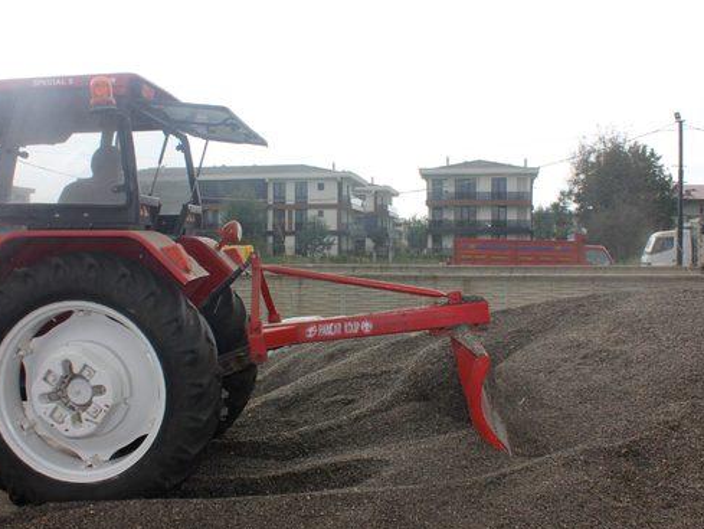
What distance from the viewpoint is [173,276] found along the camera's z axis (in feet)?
11.0

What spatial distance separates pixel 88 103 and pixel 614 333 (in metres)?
3.59

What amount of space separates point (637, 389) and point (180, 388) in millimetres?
2475

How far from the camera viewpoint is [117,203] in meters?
3.69

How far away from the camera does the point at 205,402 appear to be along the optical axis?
3.23 meters

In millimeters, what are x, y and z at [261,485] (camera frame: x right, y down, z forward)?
(-451, 1096, 3640)

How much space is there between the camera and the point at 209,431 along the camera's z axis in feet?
10.7

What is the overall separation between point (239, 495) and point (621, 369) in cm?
237

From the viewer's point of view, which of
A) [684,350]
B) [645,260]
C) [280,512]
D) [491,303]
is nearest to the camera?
[280,512]

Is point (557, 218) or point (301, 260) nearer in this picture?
point (301, 260)

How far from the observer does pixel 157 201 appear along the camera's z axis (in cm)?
415

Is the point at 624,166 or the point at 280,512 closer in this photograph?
the point at 280,512

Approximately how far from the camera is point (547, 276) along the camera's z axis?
10651 mm

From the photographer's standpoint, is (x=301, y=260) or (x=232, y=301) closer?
(x=232, y=301)

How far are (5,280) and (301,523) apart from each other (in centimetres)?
178

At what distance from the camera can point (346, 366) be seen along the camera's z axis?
5.74 metres

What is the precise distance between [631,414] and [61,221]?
3.05 meters

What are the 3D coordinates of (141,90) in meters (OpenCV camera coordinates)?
(-1.07, -0.89, 3.75)

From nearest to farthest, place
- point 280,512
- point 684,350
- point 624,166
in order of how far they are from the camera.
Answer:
point 280,512 < point 684,350 < point 624,166

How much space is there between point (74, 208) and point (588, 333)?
345cm

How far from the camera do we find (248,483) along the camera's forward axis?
3.67m

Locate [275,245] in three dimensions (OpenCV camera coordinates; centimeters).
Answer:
(-376, -92, 3625)

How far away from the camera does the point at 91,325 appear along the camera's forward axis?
11.5 ft
